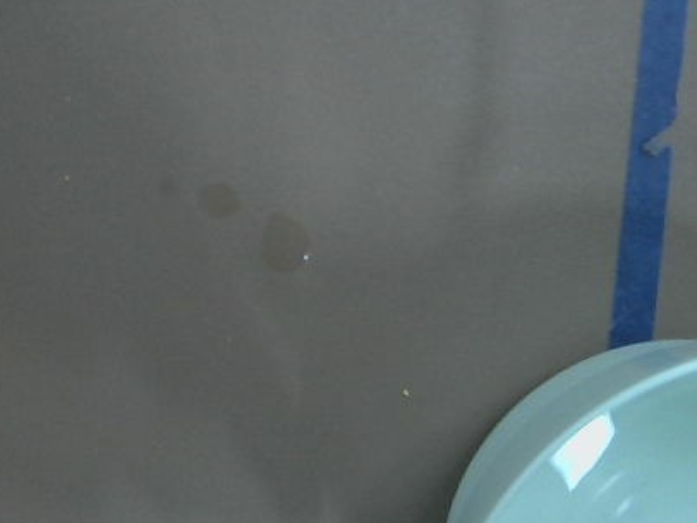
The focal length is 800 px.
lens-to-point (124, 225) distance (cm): 16.5
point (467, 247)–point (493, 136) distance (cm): 2.4
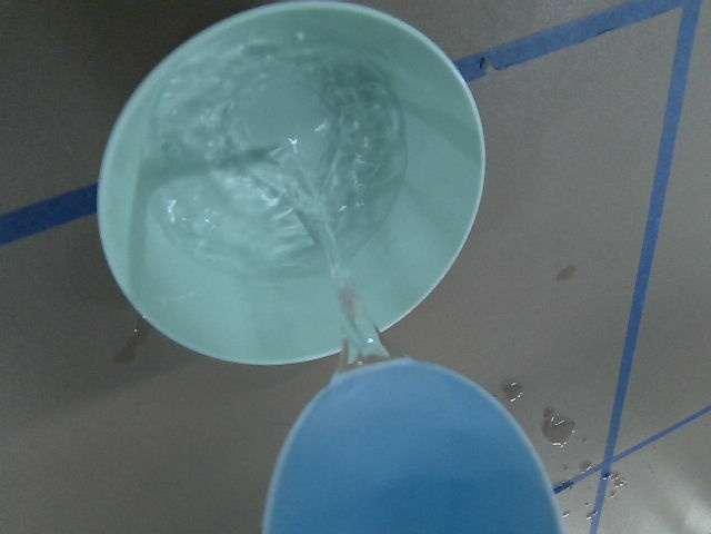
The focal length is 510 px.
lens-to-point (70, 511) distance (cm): 24.9
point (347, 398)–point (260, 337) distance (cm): 4.6
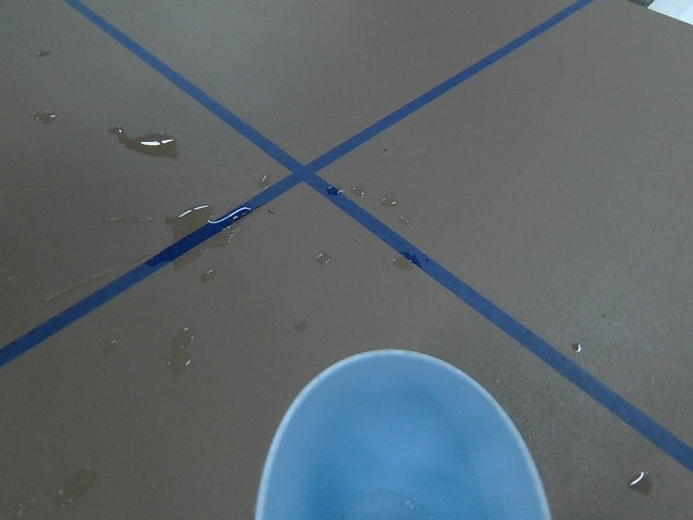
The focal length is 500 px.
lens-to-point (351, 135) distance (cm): 34.9
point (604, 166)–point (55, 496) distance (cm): 35.7
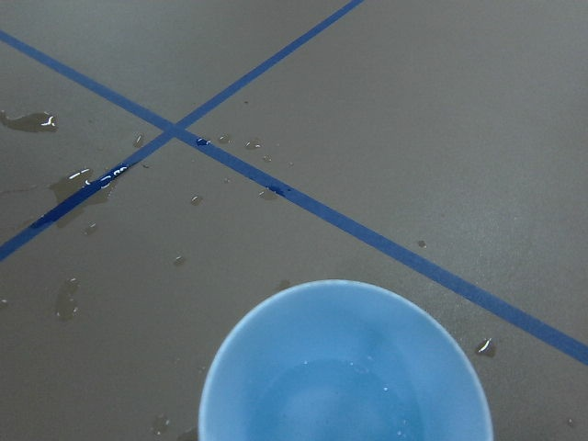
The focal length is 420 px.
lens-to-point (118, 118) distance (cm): 31.7
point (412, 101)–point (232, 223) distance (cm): 17.5
